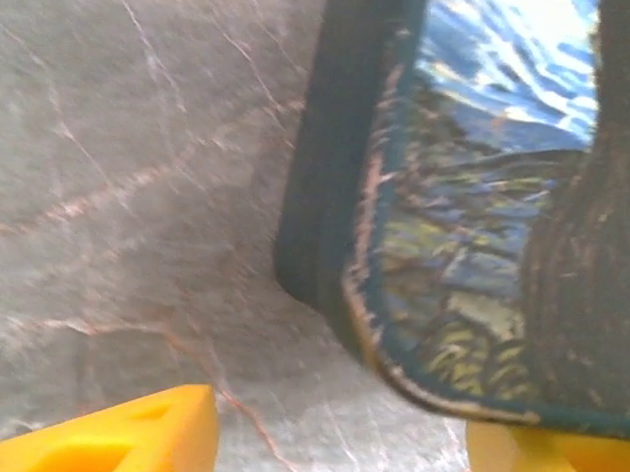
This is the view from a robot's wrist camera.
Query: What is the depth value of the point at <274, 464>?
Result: about 125 mm
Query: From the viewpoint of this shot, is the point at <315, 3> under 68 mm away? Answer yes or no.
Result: no
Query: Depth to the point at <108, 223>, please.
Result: about 117 mm
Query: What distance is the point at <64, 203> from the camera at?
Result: about 115 mm
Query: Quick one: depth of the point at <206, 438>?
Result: about 89 mm
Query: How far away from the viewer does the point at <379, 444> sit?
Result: about 131 mm
